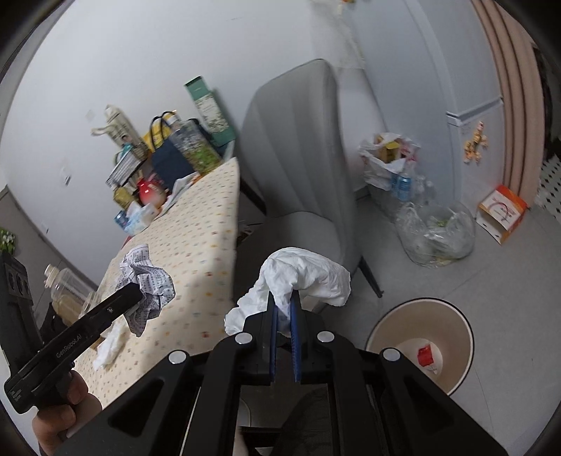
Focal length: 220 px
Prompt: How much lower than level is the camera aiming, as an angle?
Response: 35 degrees

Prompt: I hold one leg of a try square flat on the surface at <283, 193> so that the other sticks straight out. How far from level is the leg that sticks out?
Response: 13 degrees

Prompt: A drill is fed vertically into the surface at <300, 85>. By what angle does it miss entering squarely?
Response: 59 degrees

